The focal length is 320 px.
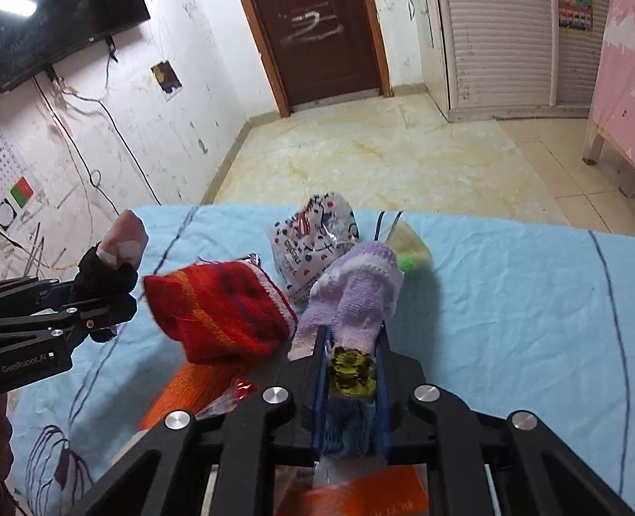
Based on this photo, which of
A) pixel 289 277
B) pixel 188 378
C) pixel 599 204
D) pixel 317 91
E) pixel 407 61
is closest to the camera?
pixel 188 378

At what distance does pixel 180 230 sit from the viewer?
1.007ft

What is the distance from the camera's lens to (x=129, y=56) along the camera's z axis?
1.08 meters

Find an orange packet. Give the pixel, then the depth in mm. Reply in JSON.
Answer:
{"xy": [348, 506], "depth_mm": 102}

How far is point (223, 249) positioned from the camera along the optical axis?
26.6 cm

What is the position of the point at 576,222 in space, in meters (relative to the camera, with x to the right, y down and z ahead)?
(1.077, -0.149, 1.002)

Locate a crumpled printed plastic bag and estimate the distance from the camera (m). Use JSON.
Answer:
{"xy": [311, 240], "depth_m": 0.199}

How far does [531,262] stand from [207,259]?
0.25 metres

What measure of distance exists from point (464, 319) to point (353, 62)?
2.41 m

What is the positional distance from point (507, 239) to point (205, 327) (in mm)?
197

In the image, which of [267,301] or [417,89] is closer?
[267,301]

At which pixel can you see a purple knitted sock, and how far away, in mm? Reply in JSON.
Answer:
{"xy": [356, 301], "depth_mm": 110}

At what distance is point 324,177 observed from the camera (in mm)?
1649

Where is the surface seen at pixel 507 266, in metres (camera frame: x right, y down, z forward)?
(0.121, 0.006, 0.178)

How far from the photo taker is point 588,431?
3.87 inches

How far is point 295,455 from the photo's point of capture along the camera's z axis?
66 millimetres

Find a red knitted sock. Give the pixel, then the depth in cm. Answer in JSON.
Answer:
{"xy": [218, 311], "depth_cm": 16.0}

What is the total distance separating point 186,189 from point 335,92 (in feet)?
4.66

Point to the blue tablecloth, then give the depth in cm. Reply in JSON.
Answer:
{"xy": [528, 307], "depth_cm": 15.6}

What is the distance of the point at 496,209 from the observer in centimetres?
118.2

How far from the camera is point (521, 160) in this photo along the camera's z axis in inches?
52.65

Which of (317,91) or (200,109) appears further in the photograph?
(317,91)
